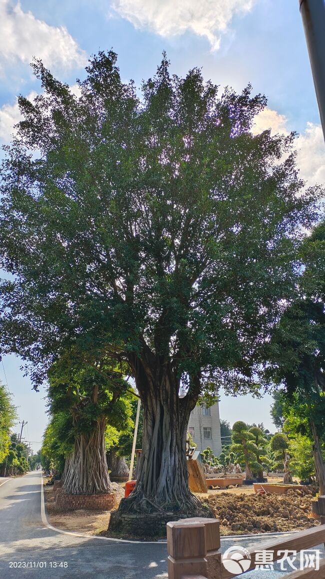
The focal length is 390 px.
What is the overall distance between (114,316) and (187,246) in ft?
10.1

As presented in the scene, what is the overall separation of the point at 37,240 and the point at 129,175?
10.7 ft

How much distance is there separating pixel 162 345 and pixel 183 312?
145cm

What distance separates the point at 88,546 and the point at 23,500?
56.0 ft

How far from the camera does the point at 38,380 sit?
445 inches

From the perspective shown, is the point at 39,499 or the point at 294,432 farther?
the point at 39,499

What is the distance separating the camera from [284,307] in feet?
37.8

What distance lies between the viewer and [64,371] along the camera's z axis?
1356 centimetres

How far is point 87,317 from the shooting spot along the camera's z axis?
379 inches

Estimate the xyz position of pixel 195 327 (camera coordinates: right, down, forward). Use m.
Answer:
(0.85, 0.98, 9.98)

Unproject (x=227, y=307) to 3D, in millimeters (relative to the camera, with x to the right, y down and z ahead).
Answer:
(1636, 458, 9750)

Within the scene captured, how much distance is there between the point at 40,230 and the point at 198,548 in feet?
31.9

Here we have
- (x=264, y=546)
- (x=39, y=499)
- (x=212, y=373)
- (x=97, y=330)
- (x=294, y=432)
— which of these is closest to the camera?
(x=264, y=546)

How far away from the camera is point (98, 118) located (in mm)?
13352

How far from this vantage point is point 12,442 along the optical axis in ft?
262

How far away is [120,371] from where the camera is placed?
15.9 metres

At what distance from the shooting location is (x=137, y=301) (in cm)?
1008

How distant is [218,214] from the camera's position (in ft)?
34.8

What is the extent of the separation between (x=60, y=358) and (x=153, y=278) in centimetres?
438

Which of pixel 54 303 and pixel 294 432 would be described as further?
pixel 294 432

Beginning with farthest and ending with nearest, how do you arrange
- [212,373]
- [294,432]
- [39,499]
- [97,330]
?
1. [39,499]
2. [294,432]
3. [212,373]
4. [97,330]

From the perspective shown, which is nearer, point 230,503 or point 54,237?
point 54,237

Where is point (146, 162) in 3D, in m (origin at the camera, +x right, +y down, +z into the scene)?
(-0.46, -3.62, 11.06)
